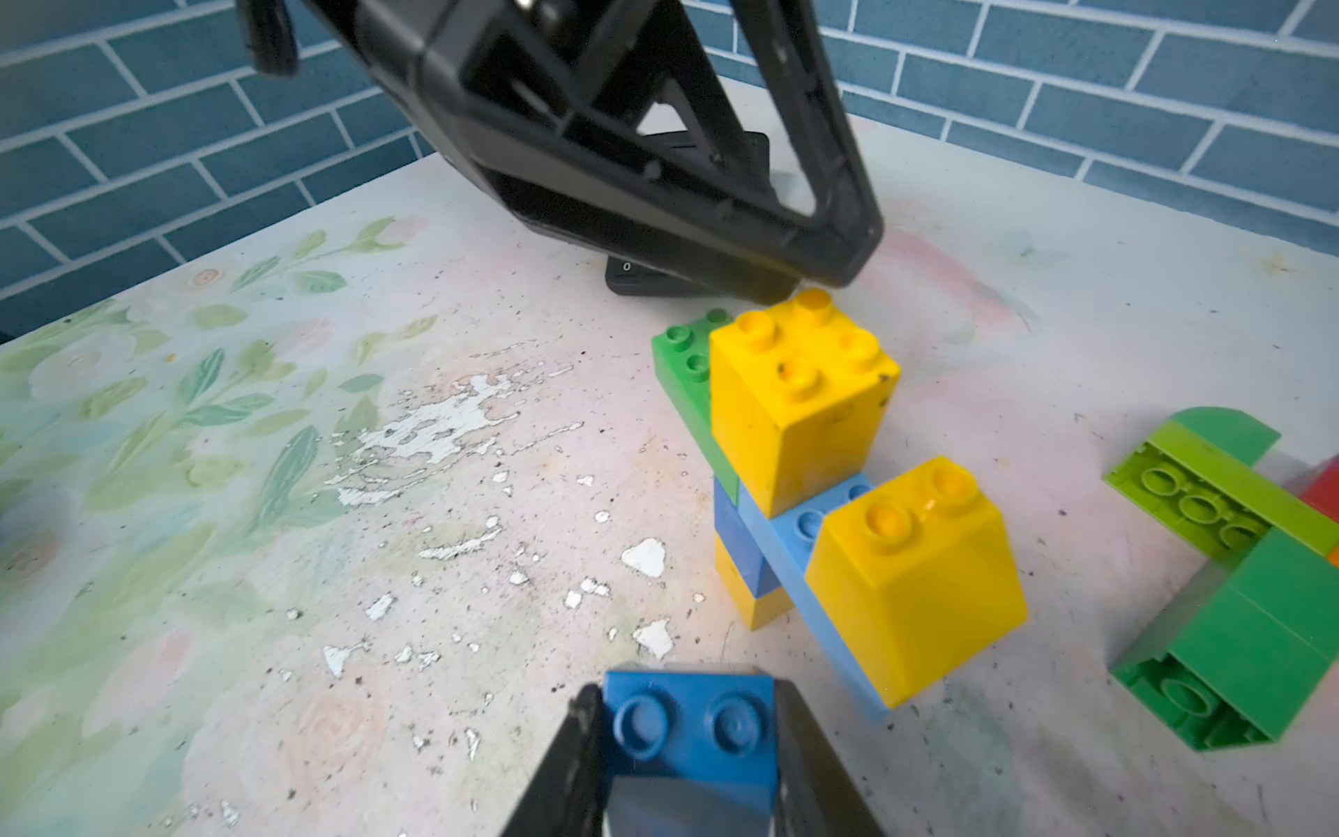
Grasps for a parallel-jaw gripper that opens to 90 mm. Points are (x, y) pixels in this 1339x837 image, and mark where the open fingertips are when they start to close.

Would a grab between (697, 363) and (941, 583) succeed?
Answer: No

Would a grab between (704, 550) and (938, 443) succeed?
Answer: Yes

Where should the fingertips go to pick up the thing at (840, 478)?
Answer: [[666, 545], [907, 379]]

